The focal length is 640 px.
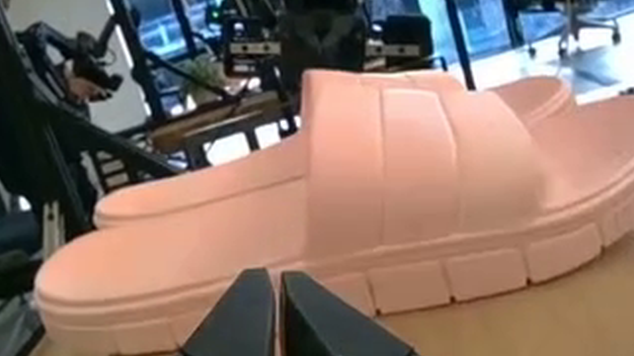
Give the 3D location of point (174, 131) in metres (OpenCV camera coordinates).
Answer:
(-0.402, -0.130, 1.776)

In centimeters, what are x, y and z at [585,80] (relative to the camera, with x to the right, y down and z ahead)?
(155.8, -57.4, 402.7)

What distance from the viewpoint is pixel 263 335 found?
7.9cm

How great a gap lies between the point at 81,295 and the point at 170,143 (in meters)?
1.578

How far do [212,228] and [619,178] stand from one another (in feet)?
0.497

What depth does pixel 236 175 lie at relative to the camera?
0.332m

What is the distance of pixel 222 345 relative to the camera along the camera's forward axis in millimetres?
75

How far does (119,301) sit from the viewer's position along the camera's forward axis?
0.751 ft

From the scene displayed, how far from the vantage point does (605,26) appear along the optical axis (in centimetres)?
458.6

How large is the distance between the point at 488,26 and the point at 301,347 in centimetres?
474.0

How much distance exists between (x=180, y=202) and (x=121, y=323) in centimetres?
9.6

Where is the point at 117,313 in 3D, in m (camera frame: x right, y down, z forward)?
(-0.073, 0.050, 0.227)

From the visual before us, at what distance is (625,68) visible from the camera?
13.152 ft

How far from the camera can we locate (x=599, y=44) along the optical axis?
462.3cm

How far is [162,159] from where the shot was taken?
788mm

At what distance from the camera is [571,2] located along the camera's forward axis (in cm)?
439.4

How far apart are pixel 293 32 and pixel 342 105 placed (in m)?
0.329

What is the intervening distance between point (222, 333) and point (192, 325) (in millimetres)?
154
